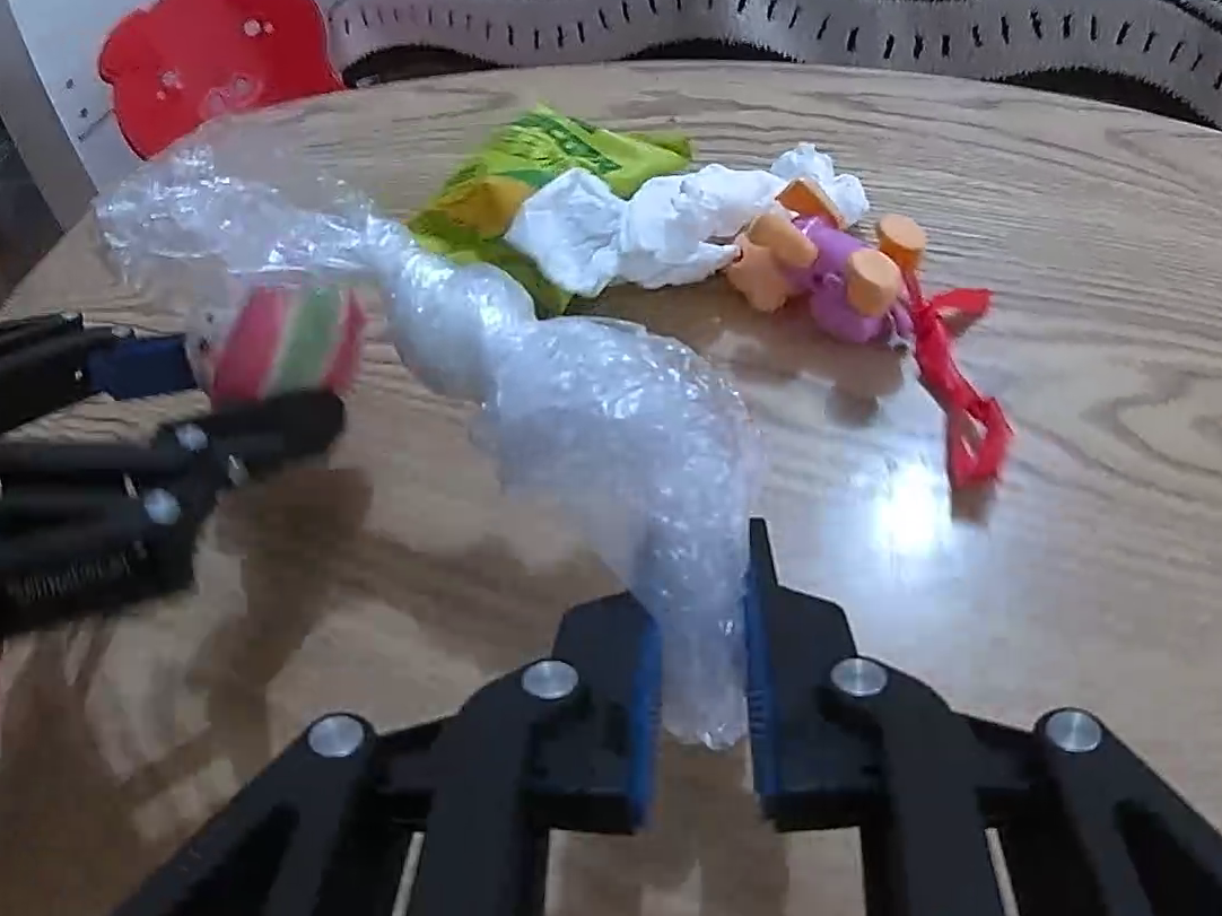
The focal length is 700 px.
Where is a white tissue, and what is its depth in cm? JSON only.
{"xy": [588, 236], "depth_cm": 20.5}
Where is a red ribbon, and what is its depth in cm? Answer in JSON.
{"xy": [978, 435], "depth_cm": 17.7}
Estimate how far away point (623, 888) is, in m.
0.115
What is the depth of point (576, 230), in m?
0.204
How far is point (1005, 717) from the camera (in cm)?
12.8
